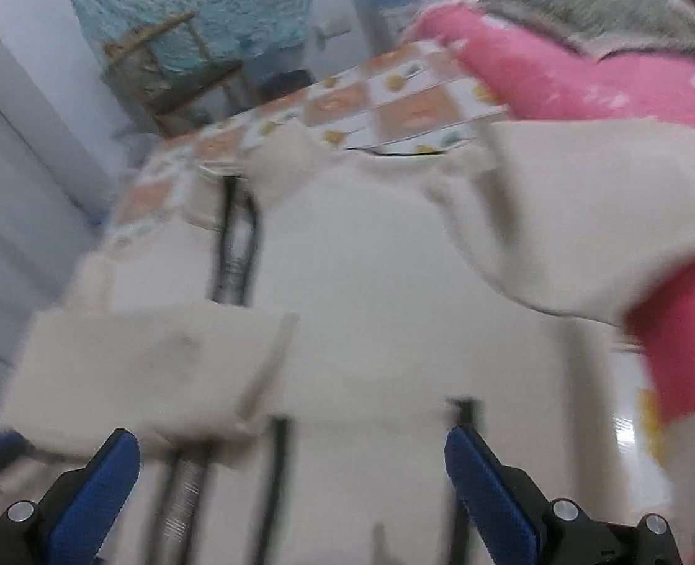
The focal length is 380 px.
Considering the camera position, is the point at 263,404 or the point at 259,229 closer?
the point at 263,404

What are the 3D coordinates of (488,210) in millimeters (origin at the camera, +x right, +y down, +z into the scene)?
(106, -55, 271)

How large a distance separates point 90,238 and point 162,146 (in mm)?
1092

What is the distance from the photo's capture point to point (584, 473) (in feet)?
0.469

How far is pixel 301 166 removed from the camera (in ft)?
1.159

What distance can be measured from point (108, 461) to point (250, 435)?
0.491ft

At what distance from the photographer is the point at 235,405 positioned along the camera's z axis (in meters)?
0.216

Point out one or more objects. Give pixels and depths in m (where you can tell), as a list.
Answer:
- folded sleeve (151, 370): 0.266 m
- pink flowered blanket (666, 97)
- jacket (386, 320): 0.247 m
- wooden shelf (196, 87): 1.254 m

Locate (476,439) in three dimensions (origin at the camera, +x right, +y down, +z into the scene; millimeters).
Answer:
(39, 44, 100)

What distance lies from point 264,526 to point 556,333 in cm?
19.8

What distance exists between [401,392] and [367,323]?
0.055 m

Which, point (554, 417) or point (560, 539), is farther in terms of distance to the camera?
point (554, 417)

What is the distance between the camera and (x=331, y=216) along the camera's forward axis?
13.13 inches

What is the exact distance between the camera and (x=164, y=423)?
0.218 meters

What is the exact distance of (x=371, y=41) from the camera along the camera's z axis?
5.706 ft

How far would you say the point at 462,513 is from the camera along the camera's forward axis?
158 millimetres

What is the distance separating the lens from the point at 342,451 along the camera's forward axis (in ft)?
0.650

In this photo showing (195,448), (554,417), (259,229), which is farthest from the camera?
(259,229)
